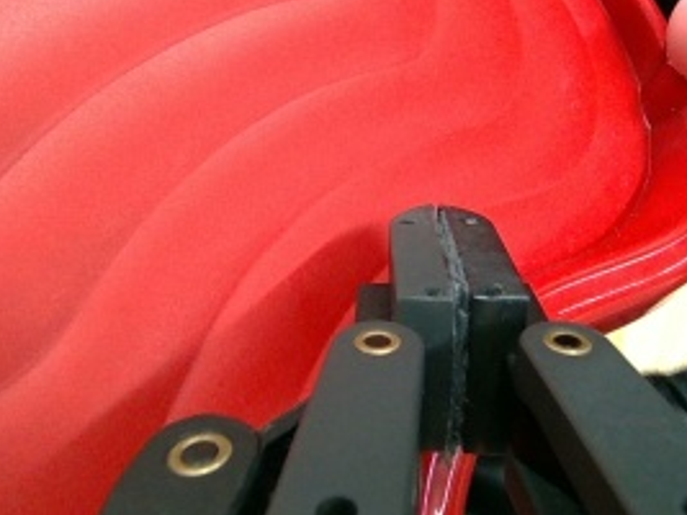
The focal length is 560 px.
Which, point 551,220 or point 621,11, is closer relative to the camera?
point 551,220

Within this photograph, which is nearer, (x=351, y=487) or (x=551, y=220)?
(x=351, y=487)

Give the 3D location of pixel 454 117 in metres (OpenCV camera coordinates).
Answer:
(0.027, -0.035, 0.135)

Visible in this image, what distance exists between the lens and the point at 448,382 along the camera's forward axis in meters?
0.08

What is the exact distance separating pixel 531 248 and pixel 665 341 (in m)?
0.45

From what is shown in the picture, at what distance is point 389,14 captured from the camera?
13.1 centimetres

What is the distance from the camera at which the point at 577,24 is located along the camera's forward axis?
15.9cm

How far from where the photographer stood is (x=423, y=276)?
8.4 centimetres

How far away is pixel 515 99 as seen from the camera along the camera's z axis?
14.4 cm

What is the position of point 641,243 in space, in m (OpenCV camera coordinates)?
(0.071, -0.003, 0.127)

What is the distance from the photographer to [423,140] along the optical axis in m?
0.13

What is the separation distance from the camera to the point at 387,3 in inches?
5.16

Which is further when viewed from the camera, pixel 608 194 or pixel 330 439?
pixel 608 194

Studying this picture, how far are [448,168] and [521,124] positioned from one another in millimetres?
28

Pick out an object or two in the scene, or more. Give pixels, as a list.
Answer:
- red lid (155, 158)

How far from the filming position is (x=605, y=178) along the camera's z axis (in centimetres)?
15.0

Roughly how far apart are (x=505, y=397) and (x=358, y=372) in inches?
1.04

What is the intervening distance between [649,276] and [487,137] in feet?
0.17
